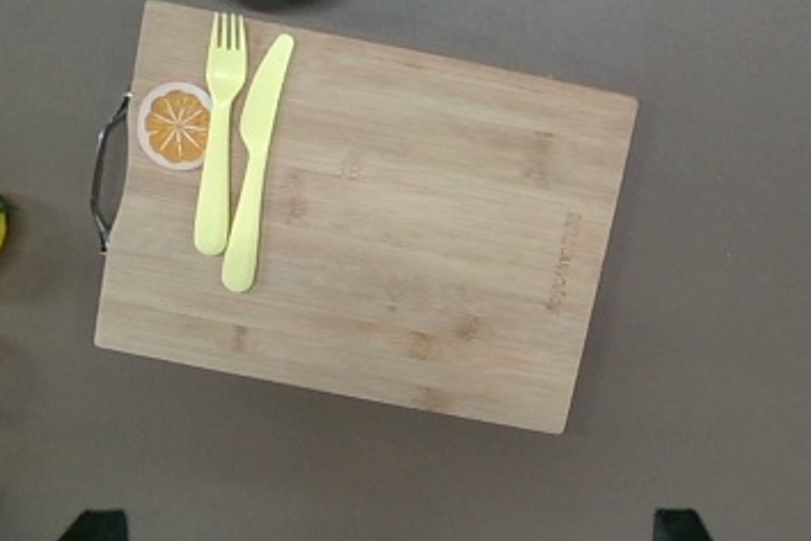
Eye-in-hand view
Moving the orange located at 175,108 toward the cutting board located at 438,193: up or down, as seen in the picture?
down
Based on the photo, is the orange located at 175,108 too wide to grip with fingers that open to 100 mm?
Nope
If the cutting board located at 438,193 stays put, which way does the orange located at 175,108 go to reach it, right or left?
right
